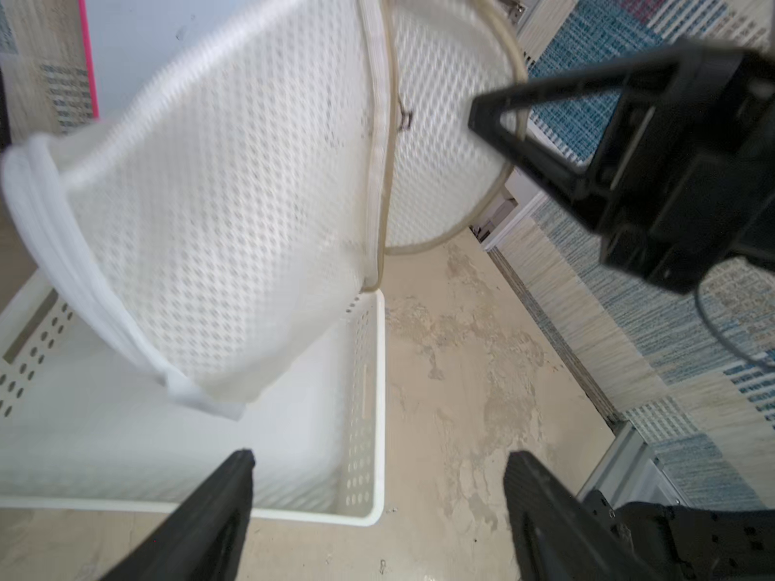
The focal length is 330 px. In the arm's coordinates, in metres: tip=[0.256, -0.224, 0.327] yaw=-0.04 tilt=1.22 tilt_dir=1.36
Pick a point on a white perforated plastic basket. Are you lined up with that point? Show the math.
White perforated plastic basket: pixel (59, 430)
Where the gripper would land, going straight down: (248, 545)
Error right in the picture ≈ -0.186 m
Error up in the picture ≈ 0.074 m
Picture right, in the arm's axes = (cos(yaw), sin(yaw)) = (cos(-0.04), sin(-0.04)) = (0.999, -0.040)
Picture up, in the arm's axes = (-sin(yaw), cos(yaw)) = (0.040, 0.999)
Move = error right × picture right + error up × picture up = -0.186 × (0.999, -0.040) + 0.074 × (0.040, 0.999) = (-0.183, 0.081) m
Target = tip + move = (0.256, -0.224) + (-0.183, 0.081) = (0.073, -0.143) m
Length of the move = √((-0.183)² + 0.081²) = 0.200 m
Lined up (within 0.02 m)? 0.200 ≥ 0.02, so no
